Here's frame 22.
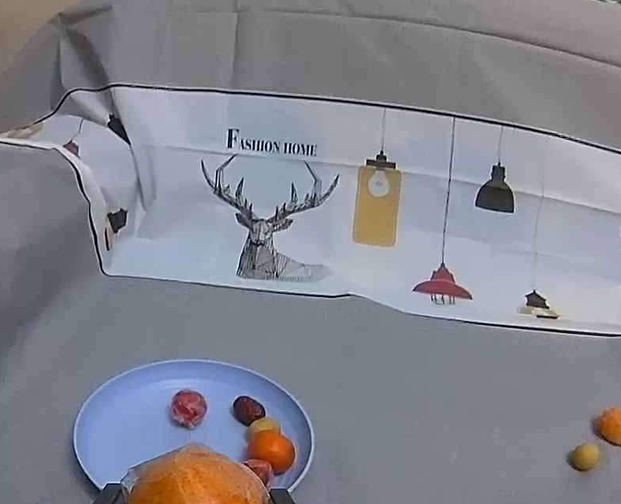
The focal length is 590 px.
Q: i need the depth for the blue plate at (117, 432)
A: 18.2in
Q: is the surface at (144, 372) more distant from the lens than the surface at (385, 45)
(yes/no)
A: No
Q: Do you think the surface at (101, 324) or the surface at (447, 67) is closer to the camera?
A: The surface at (101, 324)
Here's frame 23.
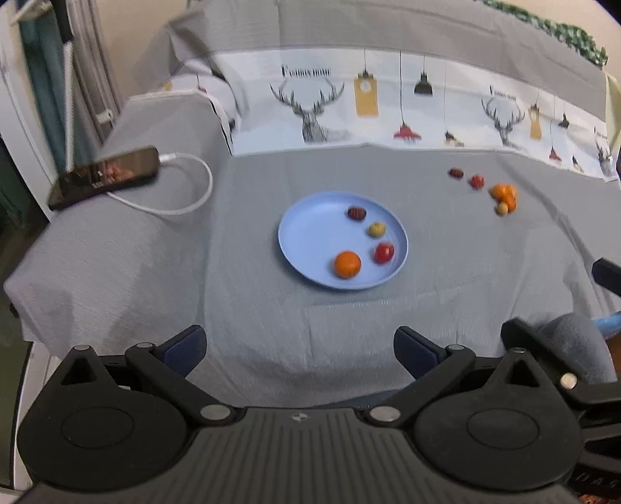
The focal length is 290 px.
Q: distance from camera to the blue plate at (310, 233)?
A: 17.9in
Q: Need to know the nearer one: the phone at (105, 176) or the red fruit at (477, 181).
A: The phone
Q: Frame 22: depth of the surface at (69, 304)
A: 25.1in
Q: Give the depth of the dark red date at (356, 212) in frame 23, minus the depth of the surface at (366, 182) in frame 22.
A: -13.8in
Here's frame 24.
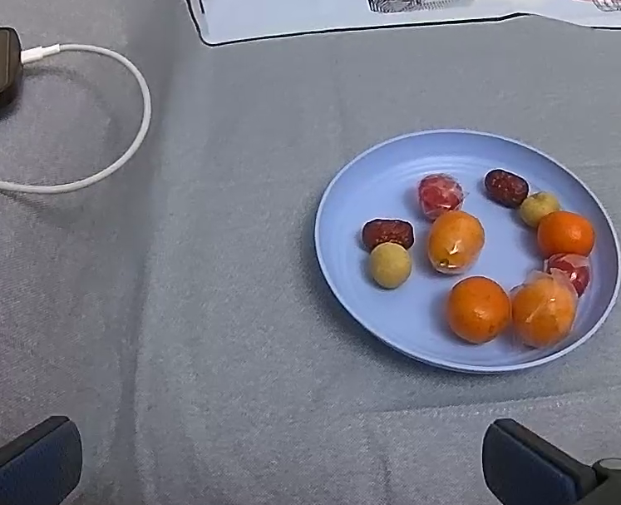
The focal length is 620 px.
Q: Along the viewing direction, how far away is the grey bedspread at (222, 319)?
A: 14.9in
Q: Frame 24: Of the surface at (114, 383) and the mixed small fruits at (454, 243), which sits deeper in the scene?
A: The mixed small fruits at (454, 243)
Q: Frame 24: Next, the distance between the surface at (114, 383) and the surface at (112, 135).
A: 5.5in
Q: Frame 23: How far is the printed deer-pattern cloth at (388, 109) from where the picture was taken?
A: 26.4in
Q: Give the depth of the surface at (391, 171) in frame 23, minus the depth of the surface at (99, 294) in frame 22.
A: -4.5in
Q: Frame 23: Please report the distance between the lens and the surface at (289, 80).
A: 24.6in
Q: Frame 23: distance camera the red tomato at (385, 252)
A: 16.1in
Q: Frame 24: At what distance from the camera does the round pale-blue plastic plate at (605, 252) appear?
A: 14.5in
